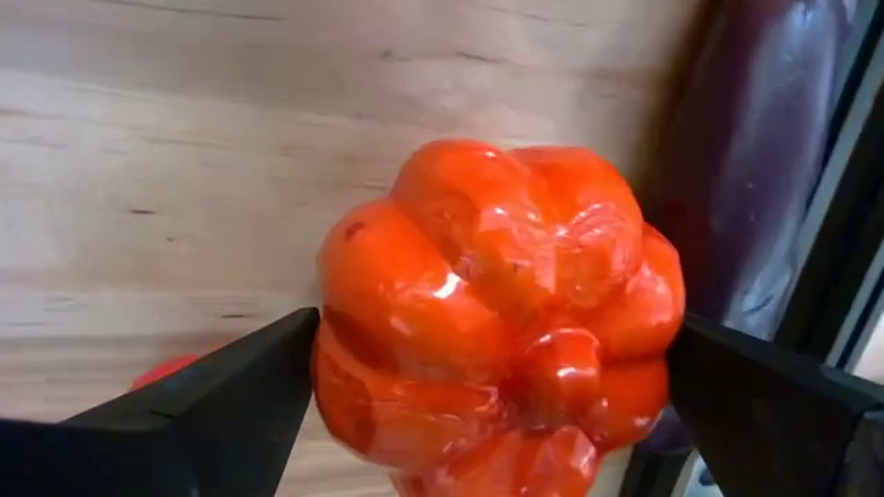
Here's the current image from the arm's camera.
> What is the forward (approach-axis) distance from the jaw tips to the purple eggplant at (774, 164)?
18 millimetres
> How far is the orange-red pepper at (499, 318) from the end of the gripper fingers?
35 millimetres
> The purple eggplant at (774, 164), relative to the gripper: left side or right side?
right
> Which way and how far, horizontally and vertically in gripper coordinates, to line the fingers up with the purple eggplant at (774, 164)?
71 millimetres to the right and 36 millimetres up
